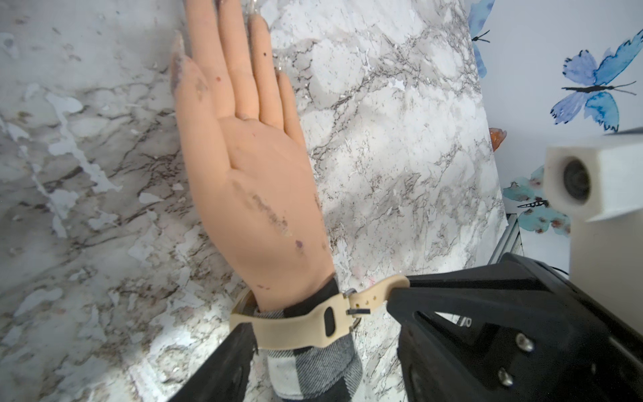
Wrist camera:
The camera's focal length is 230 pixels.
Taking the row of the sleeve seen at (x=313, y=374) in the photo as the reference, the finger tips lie above it.
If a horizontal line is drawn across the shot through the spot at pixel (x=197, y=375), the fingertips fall above it.
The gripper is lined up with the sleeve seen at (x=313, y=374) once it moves 6 mm to the left and 37 mm down.
